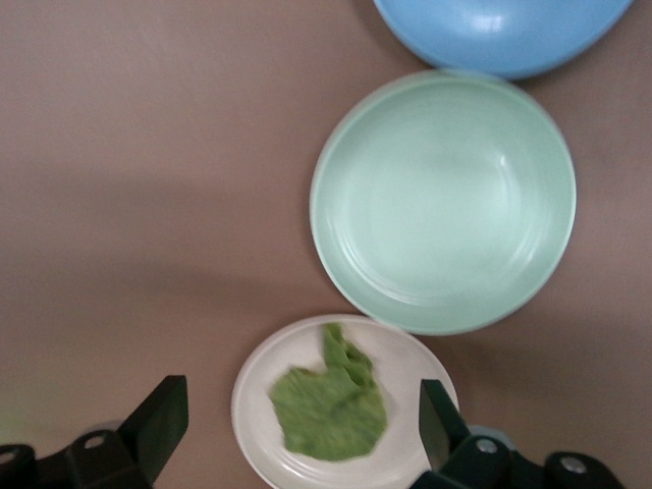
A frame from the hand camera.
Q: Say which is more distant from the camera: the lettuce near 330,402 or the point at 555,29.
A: lettuce near 330,402
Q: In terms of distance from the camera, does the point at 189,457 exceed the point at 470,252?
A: yes
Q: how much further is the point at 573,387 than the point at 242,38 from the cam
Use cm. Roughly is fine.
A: 5
